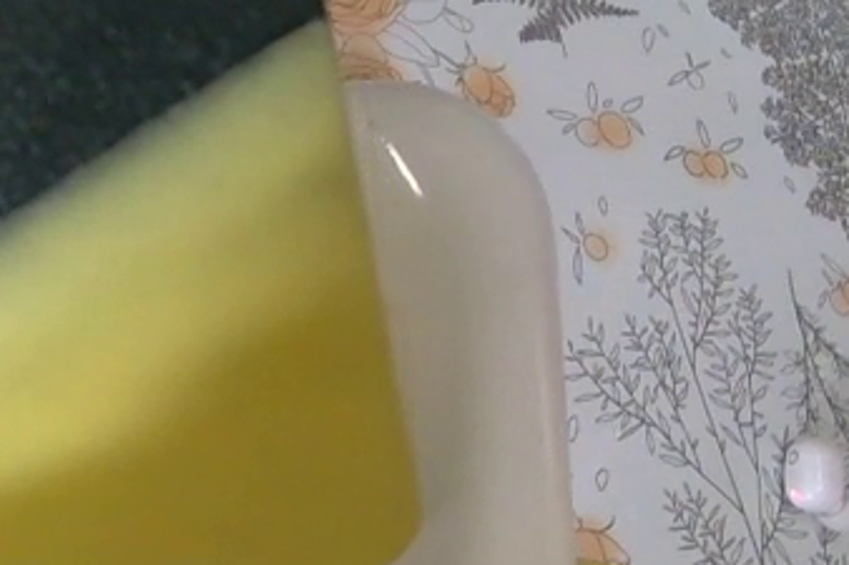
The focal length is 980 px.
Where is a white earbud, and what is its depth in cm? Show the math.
Position in the image: (820, 468)
Edge pixels: (807, 436), (827, 525)
Size in the image = sqrt((827 - 807)^2 + (525 - 436)^2) = 91 px
Actual size: about 2.5 cm
Distance from the camera = focal length * actual size / size in the image = 980 * 2.5 / 91 = 26.9 cm
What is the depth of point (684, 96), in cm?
32.7
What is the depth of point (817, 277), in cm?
31.4
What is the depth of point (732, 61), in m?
0.338
